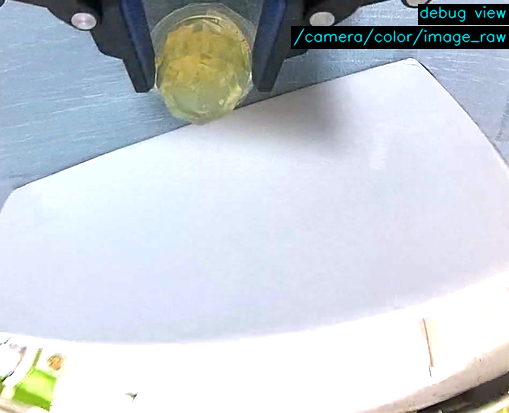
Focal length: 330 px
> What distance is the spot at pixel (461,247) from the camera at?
3.1 inches
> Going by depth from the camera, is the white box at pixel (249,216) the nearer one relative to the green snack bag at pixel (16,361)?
yes
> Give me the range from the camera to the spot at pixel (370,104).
5.1 inches
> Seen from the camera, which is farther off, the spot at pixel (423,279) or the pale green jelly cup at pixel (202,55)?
the pale green jelly cup at pixel (202,55)
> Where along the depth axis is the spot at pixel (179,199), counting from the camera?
5.1 inches
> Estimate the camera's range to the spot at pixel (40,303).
4.4 inches
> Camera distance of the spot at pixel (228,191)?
4.8 inches
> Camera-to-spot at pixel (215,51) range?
4.4 inches
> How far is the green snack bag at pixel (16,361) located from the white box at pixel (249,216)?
7.3 inches
